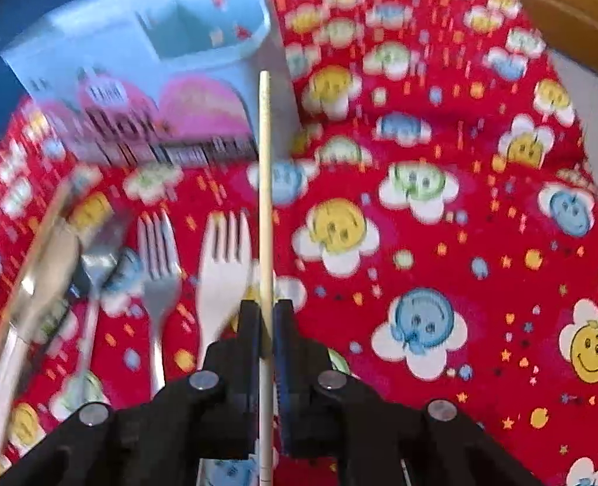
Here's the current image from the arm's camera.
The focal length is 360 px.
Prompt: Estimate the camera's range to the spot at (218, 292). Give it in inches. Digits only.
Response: 6.6

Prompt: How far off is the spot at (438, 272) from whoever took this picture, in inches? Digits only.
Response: 6.1

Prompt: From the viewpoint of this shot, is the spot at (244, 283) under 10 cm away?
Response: No.

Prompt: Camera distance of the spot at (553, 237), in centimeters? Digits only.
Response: 14.8

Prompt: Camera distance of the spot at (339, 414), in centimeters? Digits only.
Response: 6.8

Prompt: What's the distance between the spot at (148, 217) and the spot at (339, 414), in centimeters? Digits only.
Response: 17.1

